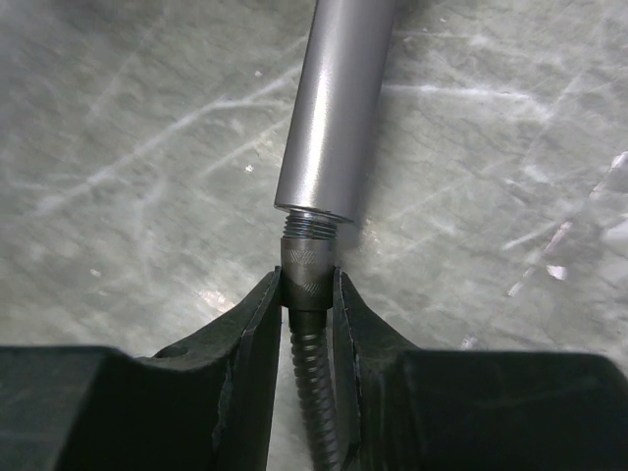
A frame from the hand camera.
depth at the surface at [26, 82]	210 mm
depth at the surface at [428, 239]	169 mm
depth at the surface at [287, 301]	140 mm
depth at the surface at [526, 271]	161 mm
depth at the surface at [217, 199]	184 mm
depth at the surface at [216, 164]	187 mm
